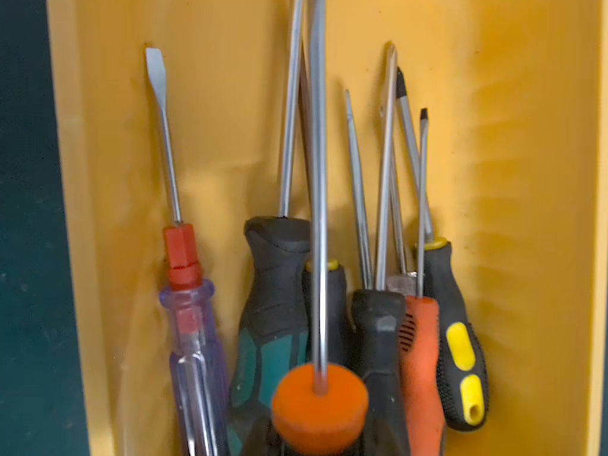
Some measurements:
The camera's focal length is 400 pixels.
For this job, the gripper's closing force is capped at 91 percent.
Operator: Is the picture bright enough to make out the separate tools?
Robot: Yes, the scene is well lit and the separate tools can be told apart.
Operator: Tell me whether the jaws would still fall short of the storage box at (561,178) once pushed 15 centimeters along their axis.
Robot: nope
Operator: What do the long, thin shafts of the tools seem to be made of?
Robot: They seem to be made of shiny metal.
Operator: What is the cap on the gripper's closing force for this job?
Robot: 91 percent
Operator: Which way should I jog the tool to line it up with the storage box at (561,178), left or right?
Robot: right
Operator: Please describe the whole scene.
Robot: A yellow box holds several screwdrivers with handles in different colours, including black and teal, orange, clear purple, and black and yellow. Another shaft with a round orange piece at its lower end stretches up the middle of the view. The box rests on a dark blue-green surface.
